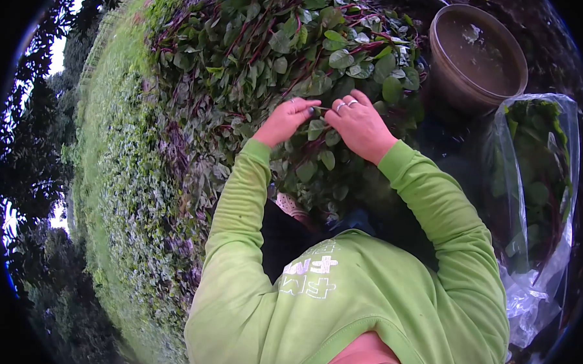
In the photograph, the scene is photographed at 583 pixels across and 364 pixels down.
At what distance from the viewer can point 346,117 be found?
0.33 m

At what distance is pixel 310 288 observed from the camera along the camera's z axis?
236 millimetres

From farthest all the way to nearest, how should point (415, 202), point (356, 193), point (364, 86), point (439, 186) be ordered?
1. point (356, 193)
2. point (364, 86)
3. point (415, 202)
4. point (439, 186)

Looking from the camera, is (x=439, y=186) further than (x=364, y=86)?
No

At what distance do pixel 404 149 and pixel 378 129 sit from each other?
0.194ft

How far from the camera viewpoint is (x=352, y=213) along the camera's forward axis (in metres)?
0.65

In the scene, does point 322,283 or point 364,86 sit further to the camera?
point 364,86

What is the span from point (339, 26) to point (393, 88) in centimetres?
21.6

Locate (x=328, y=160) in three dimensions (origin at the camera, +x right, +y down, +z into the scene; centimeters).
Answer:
(9.0, -5.2, 47.1)

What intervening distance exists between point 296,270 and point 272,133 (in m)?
0.24

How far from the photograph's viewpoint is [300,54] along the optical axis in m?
0.46

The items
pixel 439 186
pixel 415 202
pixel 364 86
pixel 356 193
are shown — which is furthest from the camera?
pixel 356 193

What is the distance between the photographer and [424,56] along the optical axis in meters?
0.57

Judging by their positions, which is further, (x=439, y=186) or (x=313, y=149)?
(x=313, y=149)

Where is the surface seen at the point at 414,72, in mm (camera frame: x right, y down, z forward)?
(291, -263, 353)

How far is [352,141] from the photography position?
335 mm

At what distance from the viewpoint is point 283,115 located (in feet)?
1.20

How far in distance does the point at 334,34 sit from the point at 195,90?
615 mm

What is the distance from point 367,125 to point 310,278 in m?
0.27

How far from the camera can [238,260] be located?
0.29m

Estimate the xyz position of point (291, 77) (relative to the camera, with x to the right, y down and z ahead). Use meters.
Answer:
(-0.002, -0.285, 0.490)

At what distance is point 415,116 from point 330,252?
441mm

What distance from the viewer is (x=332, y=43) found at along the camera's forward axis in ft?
1.14
